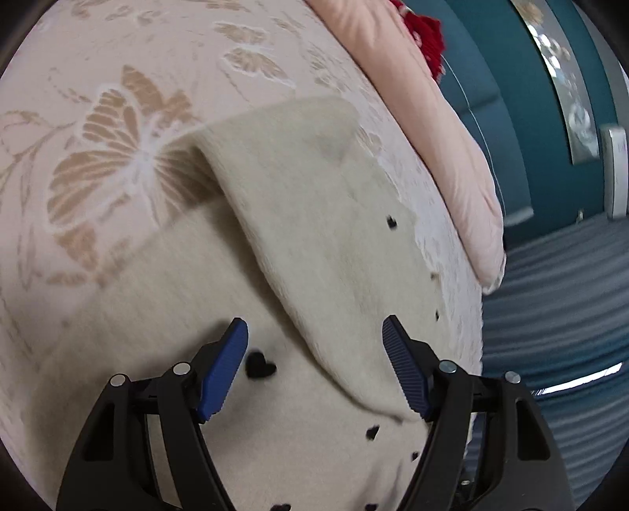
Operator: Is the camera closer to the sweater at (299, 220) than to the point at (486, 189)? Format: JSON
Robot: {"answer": true}
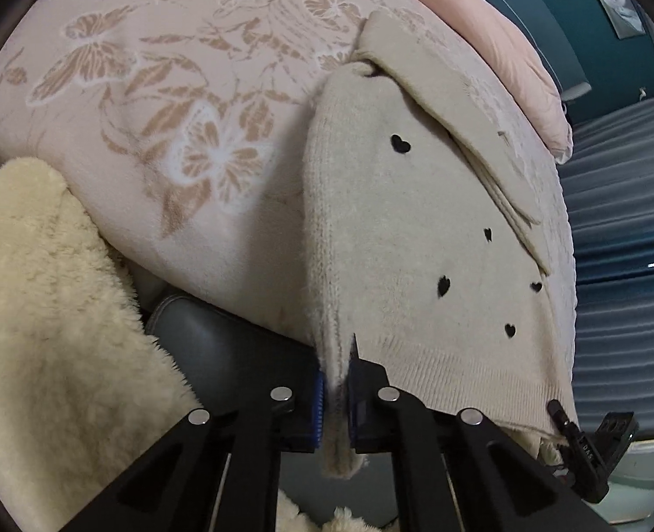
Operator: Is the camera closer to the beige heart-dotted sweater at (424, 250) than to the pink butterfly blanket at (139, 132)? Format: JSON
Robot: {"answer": false}
